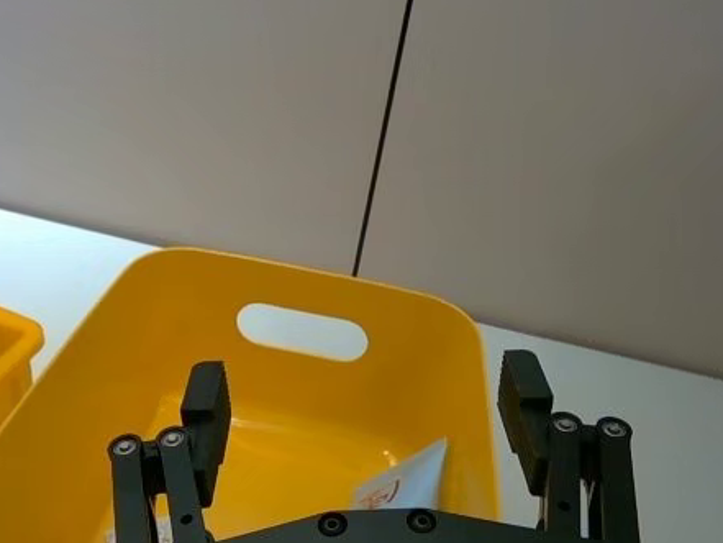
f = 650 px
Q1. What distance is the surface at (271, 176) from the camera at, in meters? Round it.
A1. About 0.53 meters.

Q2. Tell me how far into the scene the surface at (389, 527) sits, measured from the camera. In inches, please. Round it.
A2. Approximately 5 inches.

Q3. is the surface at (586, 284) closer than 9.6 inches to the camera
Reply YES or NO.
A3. NO

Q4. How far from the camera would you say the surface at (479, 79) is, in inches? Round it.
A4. Roughly 18 inches.

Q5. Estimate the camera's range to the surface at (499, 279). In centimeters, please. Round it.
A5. Looks like 56 centimeters.

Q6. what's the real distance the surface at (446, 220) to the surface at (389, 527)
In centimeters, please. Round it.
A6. Just about 43 centimeters.

